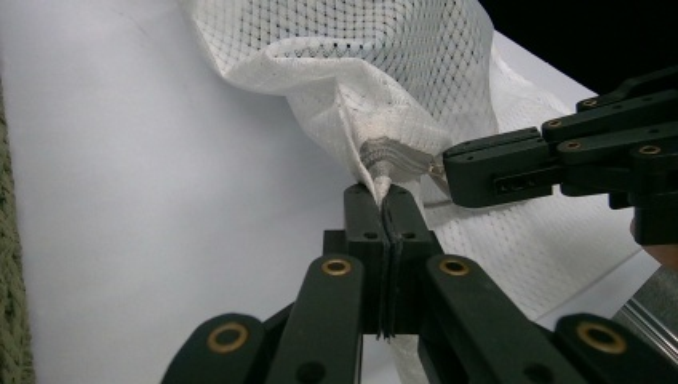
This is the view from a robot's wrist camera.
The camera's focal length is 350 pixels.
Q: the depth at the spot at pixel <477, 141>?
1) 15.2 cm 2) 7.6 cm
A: 1) 15.2 cm
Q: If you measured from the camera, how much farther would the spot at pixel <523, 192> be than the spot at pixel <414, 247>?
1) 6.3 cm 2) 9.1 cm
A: 1) 6.3 cm
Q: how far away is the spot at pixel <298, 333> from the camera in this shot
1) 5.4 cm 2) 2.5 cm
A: 1) 5.4 cm
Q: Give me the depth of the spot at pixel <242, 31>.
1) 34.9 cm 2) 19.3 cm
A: 2) 19.3 cm
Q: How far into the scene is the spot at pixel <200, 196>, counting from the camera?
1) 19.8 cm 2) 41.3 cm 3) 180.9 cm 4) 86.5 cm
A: 1) 19.8 cm
